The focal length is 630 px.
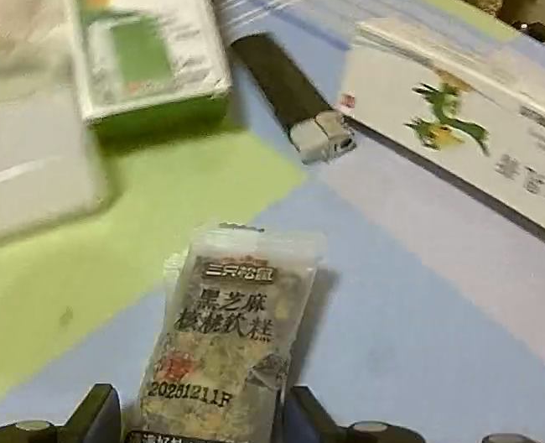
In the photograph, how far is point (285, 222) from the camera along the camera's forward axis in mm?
223

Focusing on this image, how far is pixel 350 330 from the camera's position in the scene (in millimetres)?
195

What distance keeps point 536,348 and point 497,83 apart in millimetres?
90

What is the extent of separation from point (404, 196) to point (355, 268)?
0.040 m

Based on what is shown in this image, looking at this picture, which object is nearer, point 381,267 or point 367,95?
point 381,267

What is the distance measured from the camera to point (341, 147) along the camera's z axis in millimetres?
246

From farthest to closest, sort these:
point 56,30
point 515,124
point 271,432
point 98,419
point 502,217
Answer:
point 56,30, point 502,217, point 515,124, point 271,432, point 98,419

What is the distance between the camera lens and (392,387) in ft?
0.596

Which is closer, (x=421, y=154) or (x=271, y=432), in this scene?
(x=271, y=432)

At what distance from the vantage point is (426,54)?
215 millimetres

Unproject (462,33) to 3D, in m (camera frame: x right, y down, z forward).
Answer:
(0.101, -0.098, 0.308)

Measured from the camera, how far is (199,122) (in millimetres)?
251

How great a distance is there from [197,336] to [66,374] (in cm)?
5.5

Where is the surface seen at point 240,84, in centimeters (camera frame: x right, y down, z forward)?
(-1.4, -6.1, 27.3)

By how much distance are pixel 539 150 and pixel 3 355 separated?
7.55 inches

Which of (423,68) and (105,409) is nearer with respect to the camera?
(105,409)

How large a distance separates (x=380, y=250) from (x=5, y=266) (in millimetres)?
132

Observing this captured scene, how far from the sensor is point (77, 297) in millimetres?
200

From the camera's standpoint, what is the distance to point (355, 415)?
6.91 inches

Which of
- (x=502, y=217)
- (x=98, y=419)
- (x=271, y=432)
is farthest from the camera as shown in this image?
(x=502, y=217)

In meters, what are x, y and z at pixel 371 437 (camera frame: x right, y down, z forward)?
(0.017, 0.036, 0.100)

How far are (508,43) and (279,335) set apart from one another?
0.755ft

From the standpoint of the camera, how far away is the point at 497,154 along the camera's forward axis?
21.4cm
